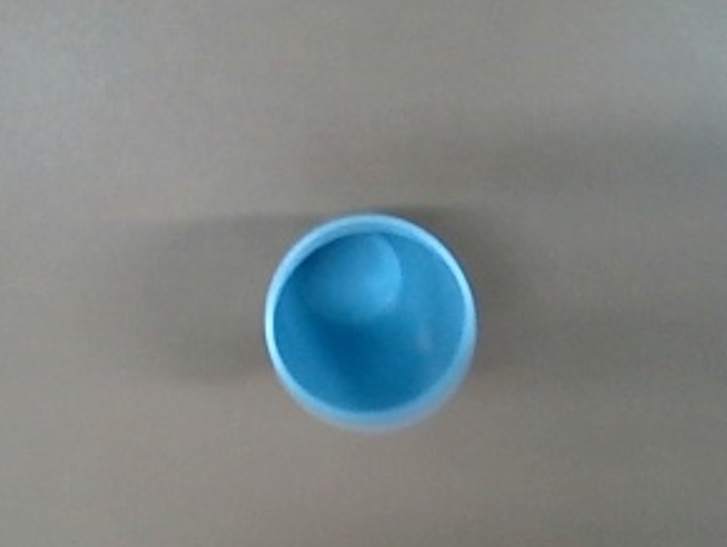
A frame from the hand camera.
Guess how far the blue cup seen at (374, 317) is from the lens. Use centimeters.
45.7 centimeters
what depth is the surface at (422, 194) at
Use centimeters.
45.4 centimeters
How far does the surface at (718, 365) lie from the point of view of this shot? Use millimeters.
481 millimeters
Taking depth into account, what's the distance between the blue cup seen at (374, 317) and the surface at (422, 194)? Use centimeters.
6.1 centimeters
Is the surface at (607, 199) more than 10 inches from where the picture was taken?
yes
